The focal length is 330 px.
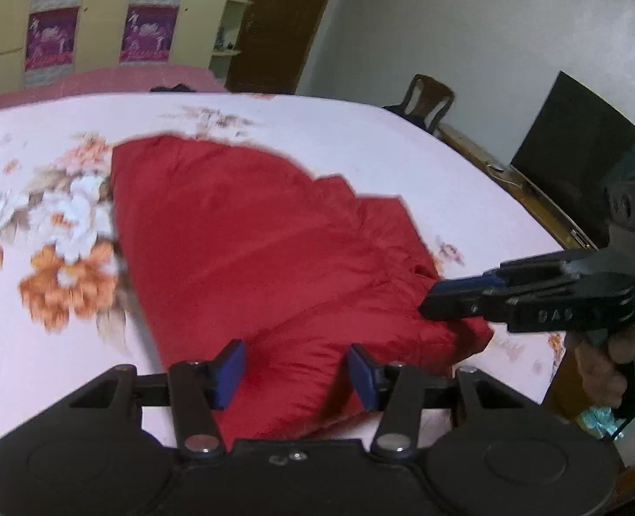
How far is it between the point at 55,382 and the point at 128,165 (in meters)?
0.203

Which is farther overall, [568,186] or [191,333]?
[568,186]

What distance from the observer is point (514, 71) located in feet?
5.070

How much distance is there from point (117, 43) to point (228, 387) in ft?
8.508

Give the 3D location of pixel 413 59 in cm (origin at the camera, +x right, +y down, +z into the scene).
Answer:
(78.2, -158.8, 217.3)

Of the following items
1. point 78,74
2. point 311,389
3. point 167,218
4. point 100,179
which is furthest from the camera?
point 78,74

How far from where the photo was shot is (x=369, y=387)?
0.104m

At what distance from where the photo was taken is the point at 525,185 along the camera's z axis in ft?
5.210

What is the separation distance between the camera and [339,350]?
14.4 cm

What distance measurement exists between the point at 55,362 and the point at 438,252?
0.443 m

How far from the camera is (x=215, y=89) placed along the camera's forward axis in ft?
4.761

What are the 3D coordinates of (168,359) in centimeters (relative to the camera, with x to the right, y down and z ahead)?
(-7.7, 5.2, 15.0)

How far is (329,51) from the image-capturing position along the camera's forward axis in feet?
9.556

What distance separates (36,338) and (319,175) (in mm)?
413

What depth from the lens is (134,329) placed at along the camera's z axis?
0.204 meters

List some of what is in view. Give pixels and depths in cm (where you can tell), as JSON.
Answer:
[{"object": "dark TV screen", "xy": [578, 160]}, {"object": "white floral bed sheet", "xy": [350, 125], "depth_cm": 73.6}, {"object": "brown chair", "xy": [429, 99], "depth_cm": 215.2}, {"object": "red padded garment", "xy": [263, 247]}]

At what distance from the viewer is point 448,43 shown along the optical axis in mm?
1875

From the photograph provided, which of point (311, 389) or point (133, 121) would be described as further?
point (133, 121)
